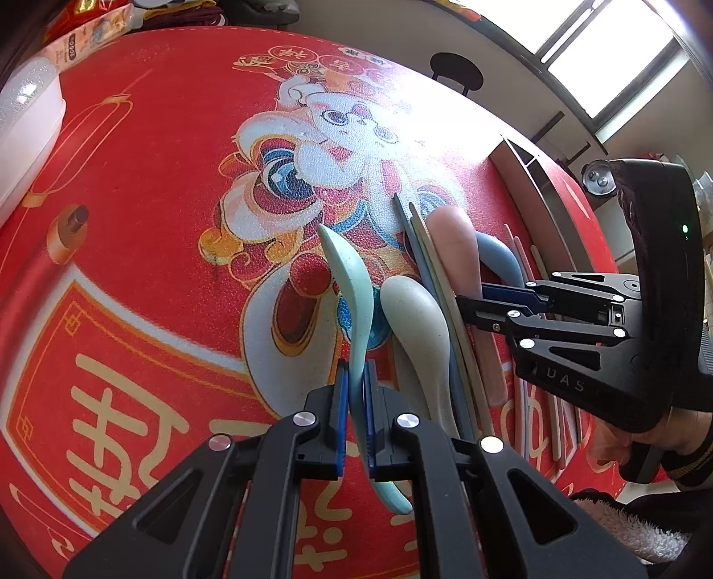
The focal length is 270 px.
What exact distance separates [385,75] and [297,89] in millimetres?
196

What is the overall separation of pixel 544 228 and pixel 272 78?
0.351 meters

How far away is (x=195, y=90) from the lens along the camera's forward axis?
0.181 meters

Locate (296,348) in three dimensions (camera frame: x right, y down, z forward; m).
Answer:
(-0.029, 0.026, 0.134)

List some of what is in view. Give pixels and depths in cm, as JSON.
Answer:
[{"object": "black chair", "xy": [457, 71], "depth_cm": 68.7}, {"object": "light teal spoon", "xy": [352, 285], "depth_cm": 12.6}]

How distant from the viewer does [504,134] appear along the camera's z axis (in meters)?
0.419

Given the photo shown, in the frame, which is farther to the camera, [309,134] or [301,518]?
[309,134]

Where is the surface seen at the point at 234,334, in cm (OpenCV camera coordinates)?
(-5.9, 1.9, 12.5)

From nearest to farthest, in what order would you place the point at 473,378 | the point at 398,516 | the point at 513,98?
1. the point at 398,516
2. the point at 473,378
3. the point at 513,98

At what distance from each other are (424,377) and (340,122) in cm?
23.1

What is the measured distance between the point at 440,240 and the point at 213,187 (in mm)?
154

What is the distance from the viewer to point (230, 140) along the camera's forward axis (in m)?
0.170

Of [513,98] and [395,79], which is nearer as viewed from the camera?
[395,79]

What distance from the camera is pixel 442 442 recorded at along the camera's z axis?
0.225ft

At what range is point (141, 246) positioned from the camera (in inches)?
4.71

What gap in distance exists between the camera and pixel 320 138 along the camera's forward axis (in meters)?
0.204

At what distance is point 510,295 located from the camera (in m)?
0.157

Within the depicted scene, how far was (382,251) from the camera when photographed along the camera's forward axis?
178mm
